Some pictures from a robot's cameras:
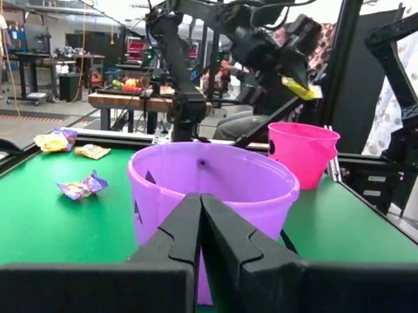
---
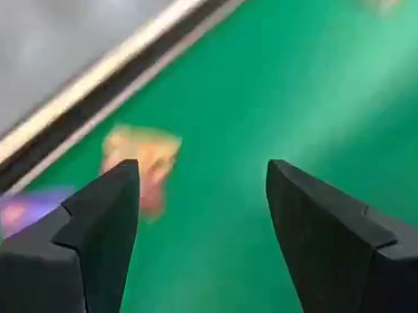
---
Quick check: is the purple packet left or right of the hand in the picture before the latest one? left
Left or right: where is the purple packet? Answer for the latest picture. left
